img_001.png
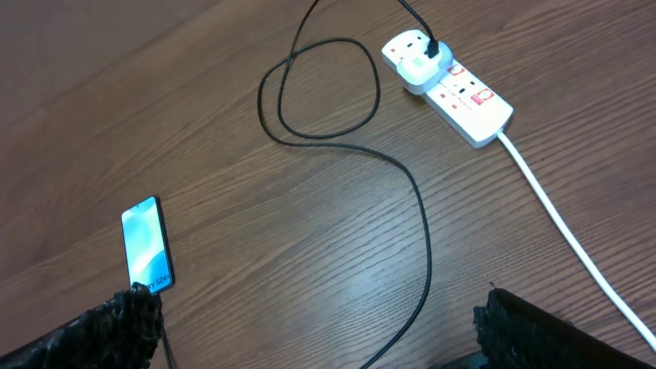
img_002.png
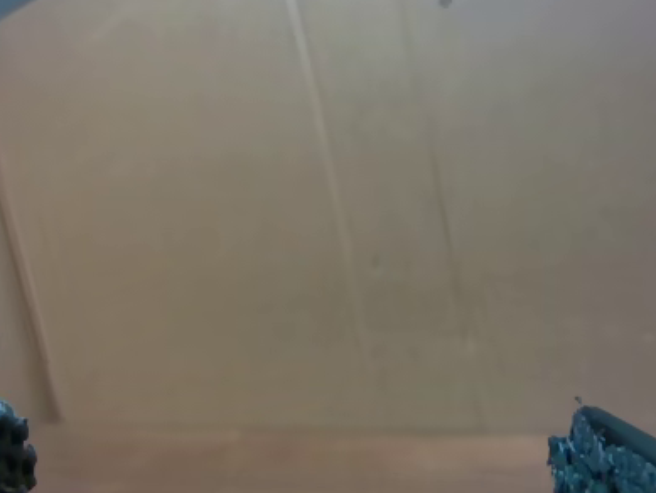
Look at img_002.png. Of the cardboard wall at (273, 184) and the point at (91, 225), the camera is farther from the point at (91, 225).
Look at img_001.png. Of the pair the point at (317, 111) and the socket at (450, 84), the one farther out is the point at (317, 111).
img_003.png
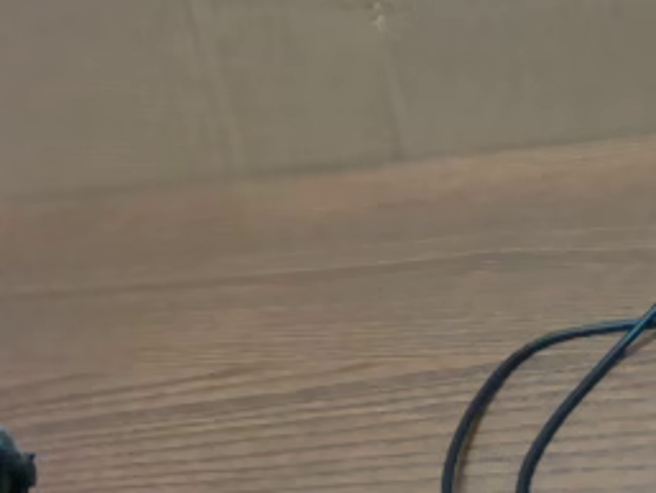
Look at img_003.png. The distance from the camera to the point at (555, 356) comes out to 15.9 inches.
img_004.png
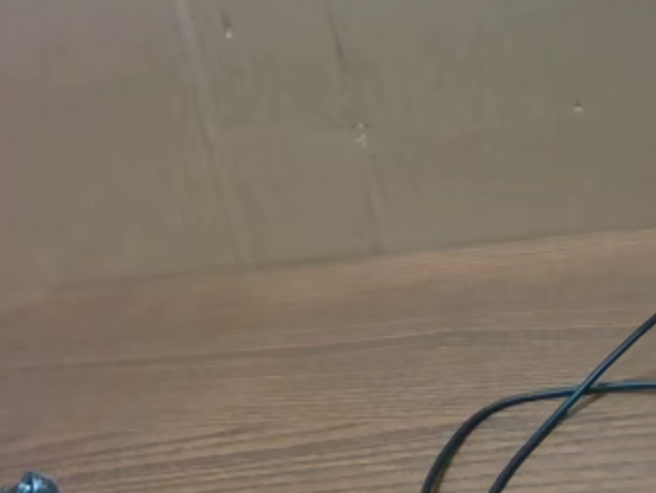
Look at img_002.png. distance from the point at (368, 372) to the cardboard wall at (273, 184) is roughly 11.3 inches
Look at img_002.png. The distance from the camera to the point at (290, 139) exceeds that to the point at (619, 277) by 5.1 inches.
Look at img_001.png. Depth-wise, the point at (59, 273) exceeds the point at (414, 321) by 7.3 inches.
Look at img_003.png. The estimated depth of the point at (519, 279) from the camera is 18.5 inches.
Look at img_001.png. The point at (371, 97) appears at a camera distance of 19.7 inches.
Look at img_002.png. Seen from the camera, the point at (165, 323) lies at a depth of 35.2 inches.
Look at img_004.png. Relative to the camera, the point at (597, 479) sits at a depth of 13.1 inches.
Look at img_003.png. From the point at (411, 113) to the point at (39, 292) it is 11.6 inches.
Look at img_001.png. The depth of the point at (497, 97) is 16.6 inches.
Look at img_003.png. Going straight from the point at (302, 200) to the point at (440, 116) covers 4.9 inches.
